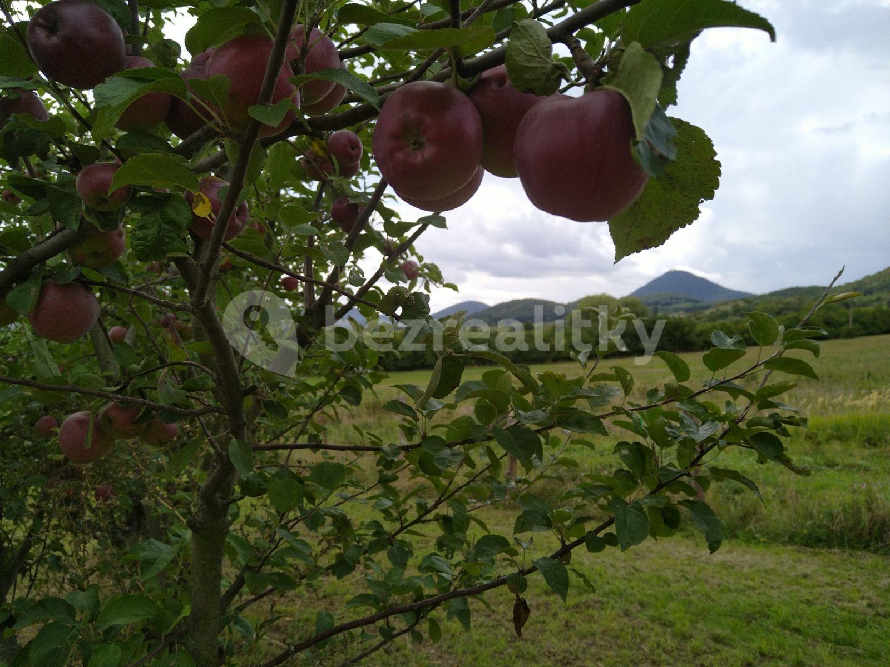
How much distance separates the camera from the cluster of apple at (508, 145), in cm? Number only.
38.8
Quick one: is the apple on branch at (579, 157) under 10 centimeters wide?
Yes.
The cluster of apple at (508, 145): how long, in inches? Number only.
5.9
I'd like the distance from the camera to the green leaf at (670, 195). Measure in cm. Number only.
37.5
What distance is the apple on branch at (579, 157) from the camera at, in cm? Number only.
31.6
